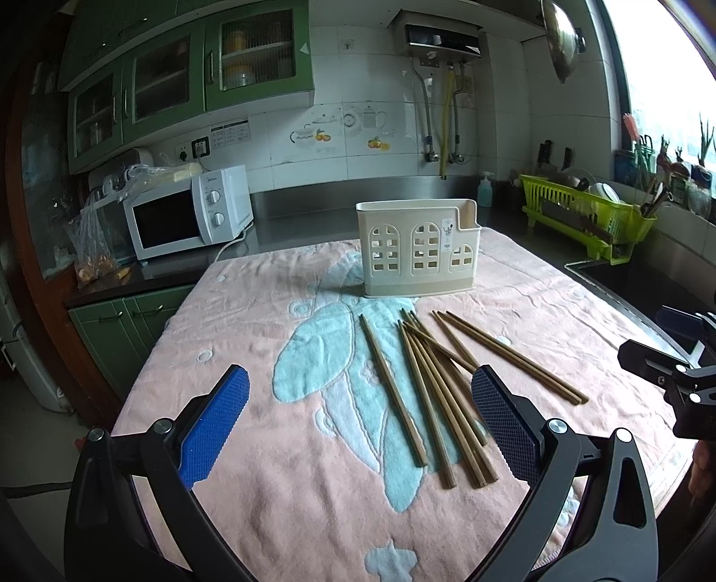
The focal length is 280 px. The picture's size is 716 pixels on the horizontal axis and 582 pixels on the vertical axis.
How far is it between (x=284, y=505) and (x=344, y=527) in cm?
5.1

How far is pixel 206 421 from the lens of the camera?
7.2cm

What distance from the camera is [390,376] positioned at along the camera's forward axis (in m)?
0.289

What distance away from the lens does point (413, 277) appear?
16.75 inches

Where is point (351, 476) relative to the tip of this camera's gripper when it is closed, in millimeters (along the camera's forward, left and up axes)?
(61, 8, -121)

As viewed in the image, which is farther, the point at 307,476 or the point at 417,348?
the point at 417,348

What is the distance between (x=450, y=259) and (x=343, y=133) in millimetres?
919

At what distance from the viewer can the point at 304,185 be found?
3.668ft

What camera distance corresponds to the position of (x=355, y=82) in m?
0.948

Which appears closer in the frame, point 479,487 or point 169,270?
point 479,487

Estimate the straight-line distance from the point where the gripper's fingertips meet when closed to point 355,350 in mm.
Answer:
212

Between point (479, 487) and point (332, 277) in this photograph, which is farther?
point (332, 277)

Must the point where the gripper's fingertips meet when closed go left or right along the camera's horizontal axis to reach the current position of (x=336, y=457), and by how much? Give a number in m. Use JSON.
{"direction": "left", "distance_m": 0.022}

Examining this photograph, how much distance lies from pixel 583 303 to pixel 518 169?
99.9 cm

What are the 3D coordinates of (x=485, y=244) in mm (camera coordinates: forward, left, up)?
(632, -308, 112)

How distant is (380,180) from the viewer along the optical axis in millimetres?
1165

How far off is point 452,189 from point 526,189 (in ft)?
1.510

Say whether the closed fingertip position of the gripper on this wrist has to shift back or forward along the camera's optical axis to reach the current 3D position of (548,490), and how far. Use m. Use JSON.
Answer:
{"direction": "back", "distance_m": 0.091}

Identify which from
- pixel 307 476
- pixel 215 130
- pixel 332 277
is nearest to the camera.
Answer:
pixel 307 476

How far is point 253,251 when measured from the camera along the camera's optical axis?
2.381ft

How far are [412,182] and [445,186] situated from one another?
0.174 m

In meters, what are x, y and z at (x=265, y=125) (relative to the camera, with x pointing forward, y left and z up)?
(0.974, 0.406, 0.695)

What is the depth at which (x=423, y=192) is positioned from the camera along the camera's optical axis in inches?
47.90

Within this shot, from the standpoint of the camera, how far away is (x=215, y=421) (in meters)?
0.078

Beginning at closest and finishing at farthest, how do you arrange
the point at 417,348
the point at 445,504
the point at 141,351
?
the point at 445,504, the point at 417,348, the point at 141,351

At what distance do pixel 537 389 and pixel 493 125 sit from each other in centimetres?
119.7

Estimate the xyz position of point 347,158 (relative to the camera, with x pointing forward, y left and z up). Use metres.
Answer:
(1.110, 0.062, 0.572)
